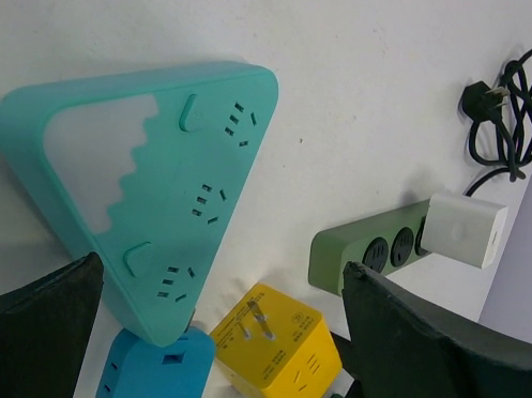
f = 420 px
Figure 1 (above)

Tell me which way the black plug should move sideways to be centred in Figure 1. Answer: left
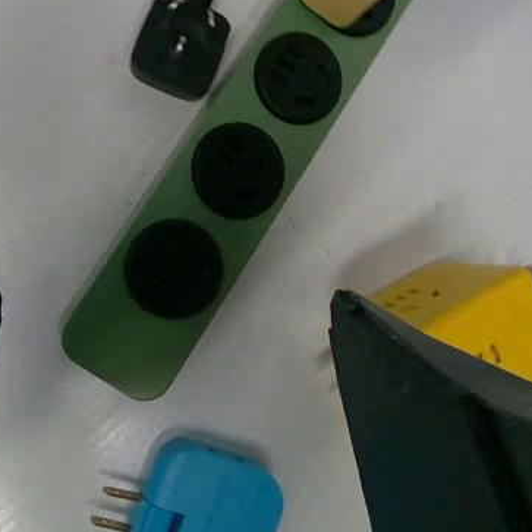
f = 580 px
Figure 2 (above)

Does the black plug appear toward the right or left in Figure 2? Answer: left
